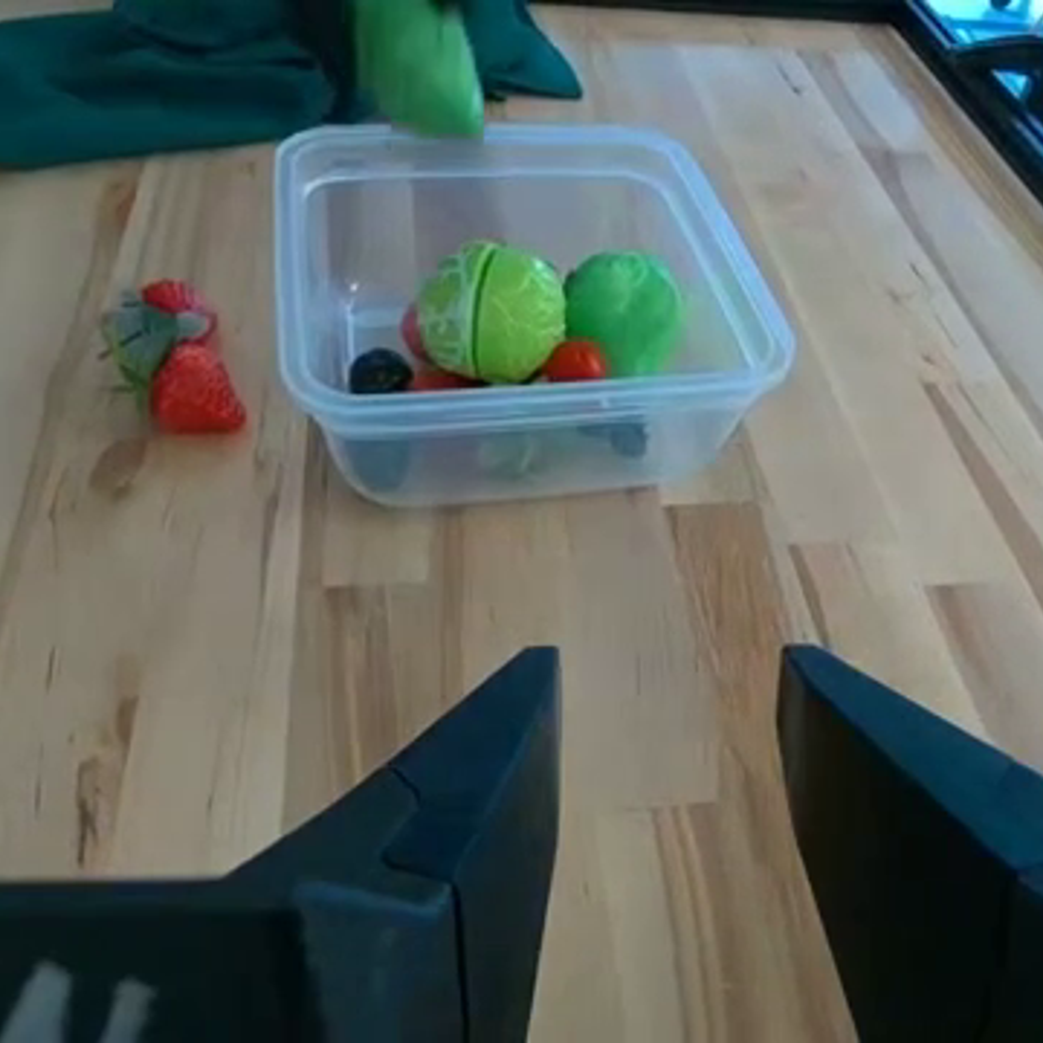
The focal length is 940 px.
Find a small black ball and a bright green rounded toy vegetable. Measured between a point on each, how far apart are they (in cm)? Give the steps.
Small black ball: at (380, 366), depth ≈ 35.3 cm
Bright green rounded toy vegetable: at (624, 308), depth ≈ 35.8 cm
Offset across the image ≈ 9.4 cm
Depth offset = 35.8 - 35.3 = 0.5 cm
Total distance = sqrt(offset across the image^2 + depth offset^2) = sqrt(9.4^2 + 0.5^2) = 9.4 cm
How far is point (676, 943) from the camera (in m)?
0.249
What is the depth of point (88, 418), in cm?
34.8
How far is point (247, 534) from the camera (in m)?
0.322
